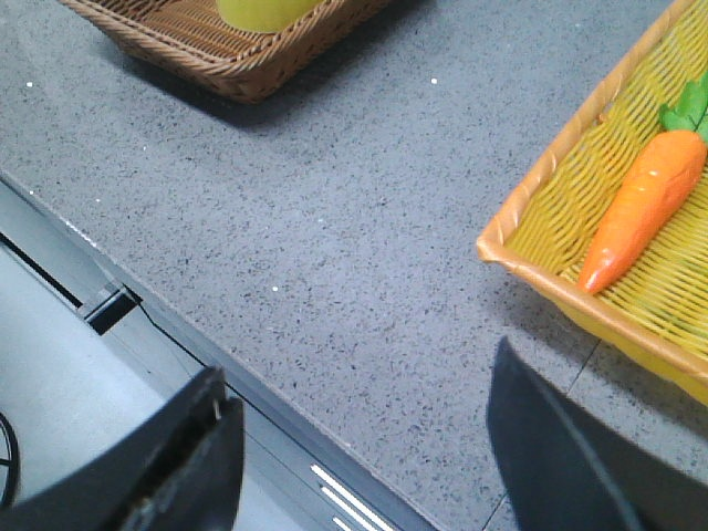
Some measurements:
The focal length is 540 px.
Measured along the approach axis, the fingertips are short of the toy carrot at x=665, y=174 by 0.234 meters.
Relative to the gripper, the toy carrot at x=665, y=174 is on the right.
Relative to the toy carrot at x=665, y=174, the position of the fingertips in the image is lower.
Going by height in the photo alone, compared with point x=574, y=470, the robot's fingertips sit higher.
